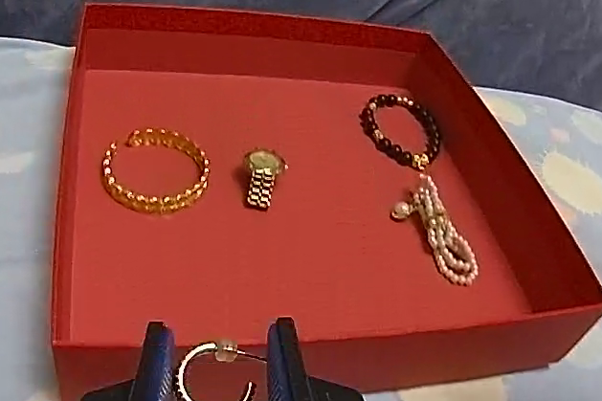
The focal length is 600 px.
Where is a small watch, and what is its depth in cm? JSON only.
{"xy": [261, 163], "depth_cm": 31.3}
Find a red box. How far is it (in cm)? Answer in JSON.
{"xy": [240, 80], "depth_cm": 39.2}
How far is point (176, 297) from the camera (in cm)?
26.1
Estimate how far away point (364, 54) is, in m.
0.396
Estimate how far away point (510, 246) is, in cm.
30.5
